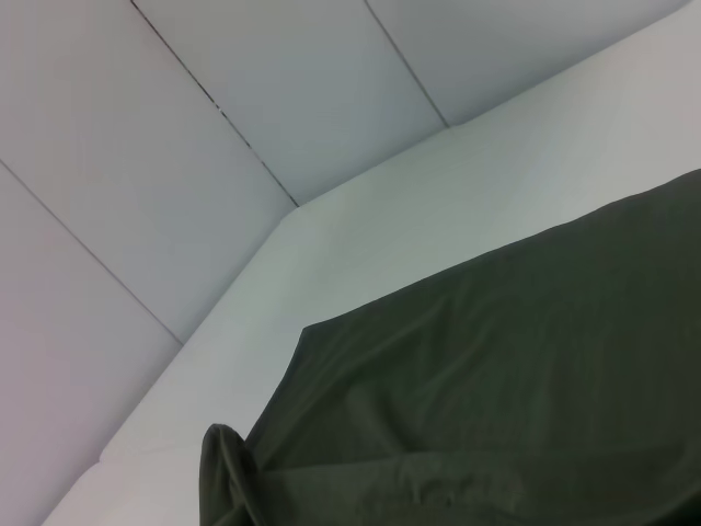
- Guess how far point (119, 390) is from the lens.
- The camera is 99.4 cm from point (119, 390).
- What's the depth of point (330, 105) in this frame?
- Depth: 111.9 cm.
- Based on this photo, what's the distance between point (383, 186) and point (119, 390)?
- About 50.1 cm.
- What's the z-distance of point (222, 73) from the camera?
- Point (222, 73) sits about 117.6 cm away.
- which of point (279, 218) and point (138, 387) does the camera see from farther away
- Point (279, 218) is further away.
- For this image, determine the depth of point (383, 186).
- The camera is 102.5 cm from point (383, 186).
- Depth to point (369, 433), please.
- The camera is 51.8 cm from point (369, 433).
